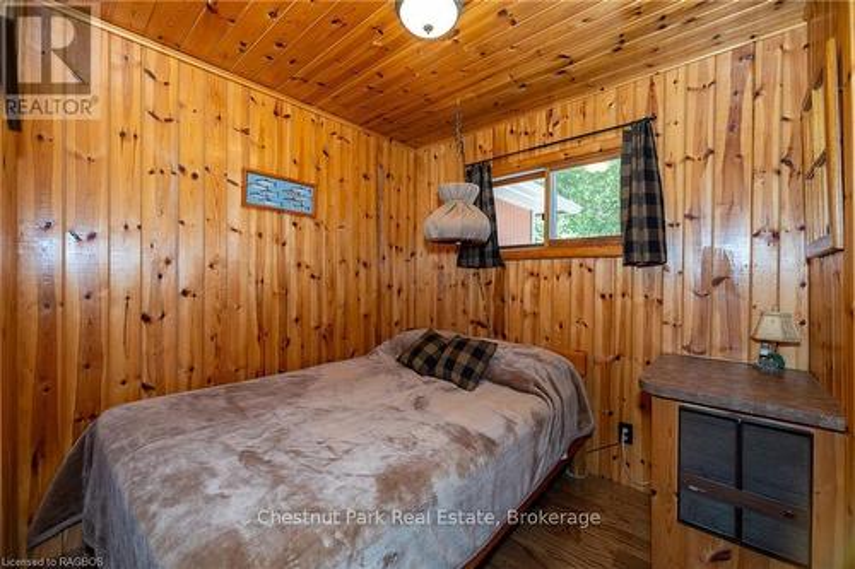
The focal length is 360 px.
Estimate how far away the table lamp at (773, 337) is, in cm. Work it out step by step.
Opposite edges: (775, 311), (775, 372)
Real size ~ 29.4 cm
Apparent size = 372 - 311 = 61 px
Distance from the camera = focal length * real size / apparent size = 360 * 29.4 / 61 = 173.5 cm
